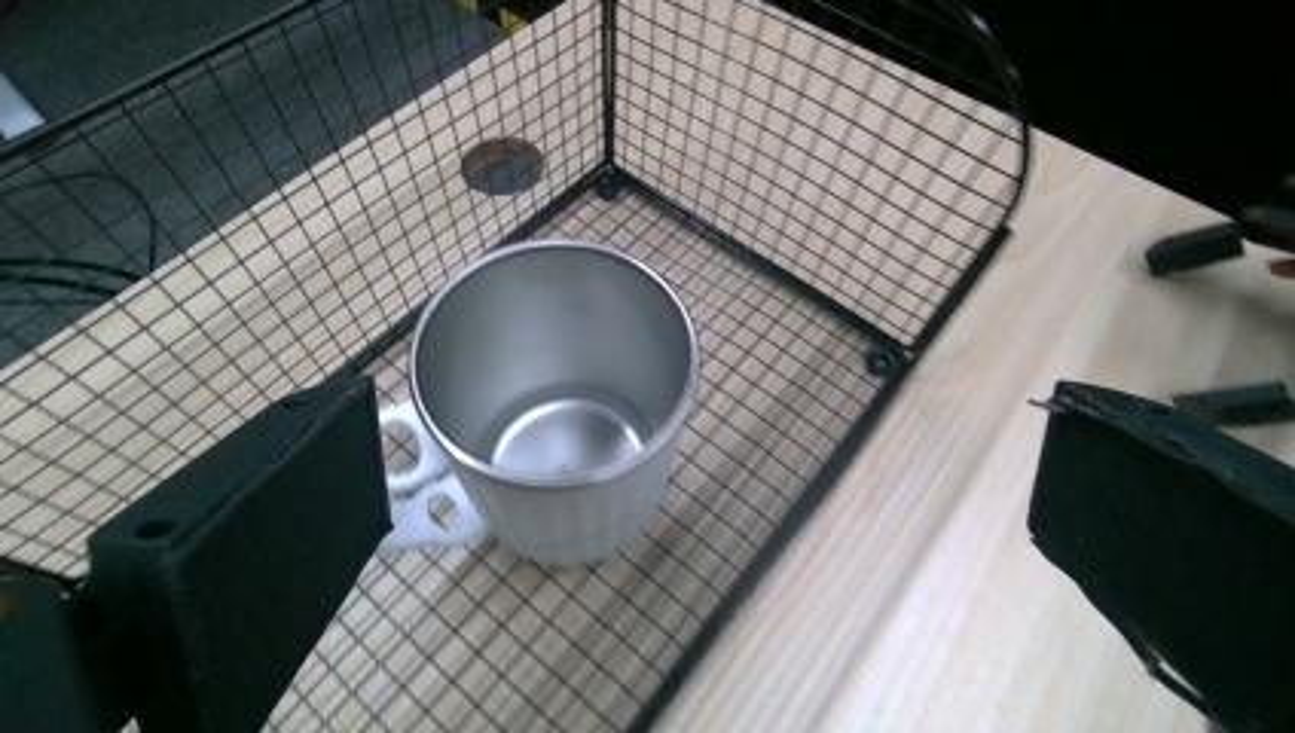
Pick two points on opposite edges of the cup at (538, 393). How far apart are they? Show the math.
True span ≈ 12.2 cm
Opposite edges: (523, 555), (554, 239)
Span in pixels = √((554 − 523)² + (555 − 239)²) = 318 px
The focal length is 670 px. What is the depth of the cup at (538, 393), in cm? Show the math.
Depth = focal length × true span ÷ span in pixels = 670 × 12.2 ÷ 318 = 25.7 cm
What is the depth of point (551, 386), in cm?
29.5
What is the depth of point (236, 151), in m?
1.262
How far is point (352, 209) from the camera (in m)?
0.373
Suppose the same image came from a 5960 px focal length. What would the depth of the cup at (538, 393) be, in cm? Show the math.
Depth = focal length × true span ÷ span in pixels = 5960 × 12.2 ÷ 318 = 228.7 cm
